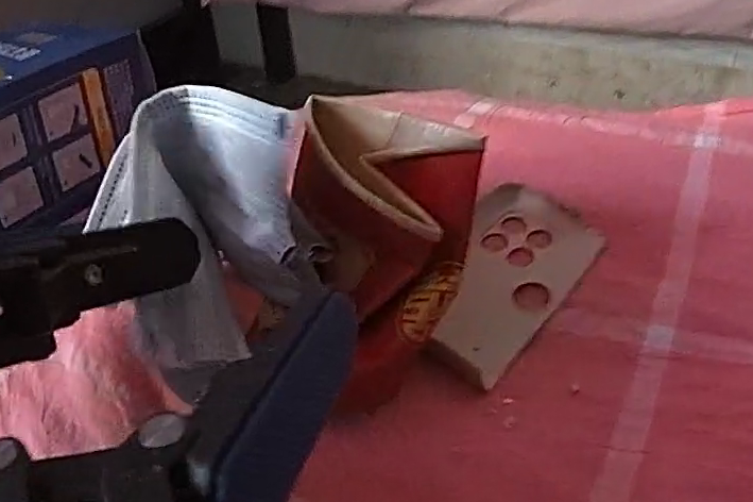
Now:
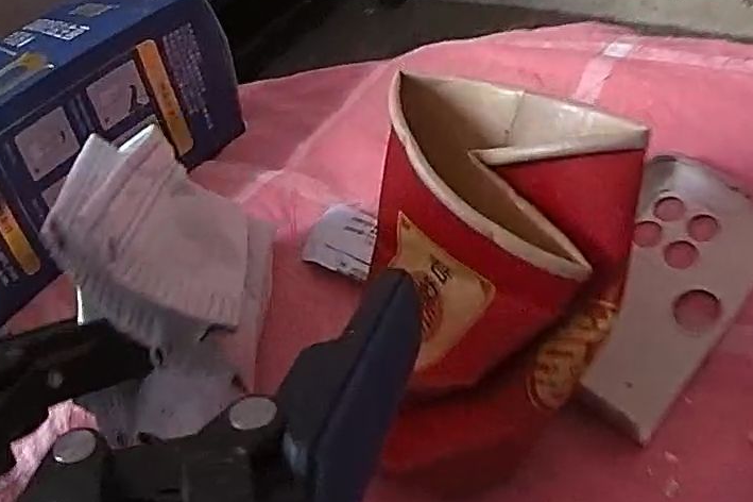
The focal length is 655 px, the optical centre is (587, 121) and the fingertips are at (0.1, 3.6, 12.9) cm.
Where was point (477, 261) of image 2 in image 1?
[363, 231]
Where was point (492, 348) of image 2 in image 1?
[372, 298]
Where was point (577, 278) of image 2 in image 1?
[432, 239]
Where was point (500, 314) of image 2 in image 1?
[378, 273]
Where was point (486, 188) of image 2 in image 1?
[371, 178]
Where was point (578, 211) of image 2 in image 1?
[435, 195]
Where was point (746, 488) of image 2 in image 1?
[569, 424]
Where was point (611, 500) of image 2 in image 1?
[460, 426]
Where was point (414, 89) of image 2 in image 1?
[322, 109]
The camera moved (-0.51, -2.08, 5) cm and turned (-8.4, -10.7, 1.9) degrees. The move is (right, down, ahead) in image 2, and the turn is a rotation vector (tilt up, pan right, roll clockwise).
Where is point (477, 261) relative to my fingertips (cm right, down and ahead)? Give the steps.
Same point in image 1: (363, 231)
Lens distortion: small
With the camera's turn undone = (363, 231) rotated by (8.4, 10.7, -1.9) degrees = (497, 136)
Disparity in y = 136 − 261 = -125 px
Pixels from centre = 136 − 121 = 15 px
Depth = (focal length × move down − pixels from centre × move ahead) / disparity = (655 × (-2.08) − 15 × 5) / (-125) = (-1362.4 − 75) / (-125) = -1437.4 / (-125) = 11.5 cm
Right of the camera = (x − centre x) × depth / focal length = (477 − 587) × 11.5 / 655 = -1.9 cm
Down from the camera = (y − centre y) × depth / focal length = (261 − 121) × 11.5 / 655 = 2.5 cm
From the fingertips = (right, down, depth) − fingertips = (-1.9, 2.5, 11.5) − (0.1, 3.6, 12.9) = (-2.0, -1.1, -1.4) cm
Between the fingers? maybe
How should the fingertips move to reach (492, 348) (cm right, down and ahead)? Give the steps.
Same point in image 1: (372, 298)
Lens distortion: large, but it mostly cancels out here
With the camera's turn undone = (372, 298) rotated by (8.4, 10.7, -1.9) degrees = (509, 198)
Disparity in y = 198 − 348 = -150 px
Pixels from centre = 198 − 121 = 77 px
Depth = (focal length × move down − pixels from centre × move ahead) / disparity = (655 × (-2.08) − 77 × 5) / (-150) = (-1362.4 − 385) / (-150) = -1747.4 / (-150) = 11.6 cm
Right of the camera ≈ -1.8 cm
Down from the camera ≈ 4.2 cm
From the fingertips = (right, down, depth) − fingertips = (-1.8, 4.2, 11.6) − (0.1, 3.6, 12.9) = (-1.9, 0.6, -1.3) cm
Between the fingers? yes
